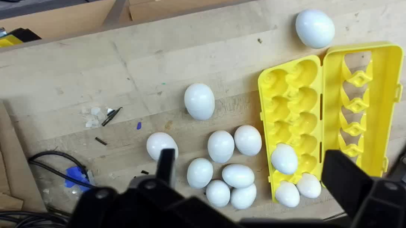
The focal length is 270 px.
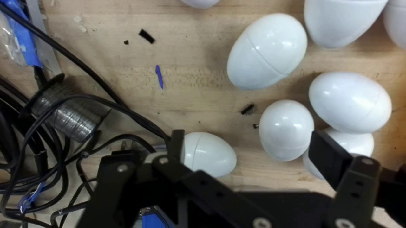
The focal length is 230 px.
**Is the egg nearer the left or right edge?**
right

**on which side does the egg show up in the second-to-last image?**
right

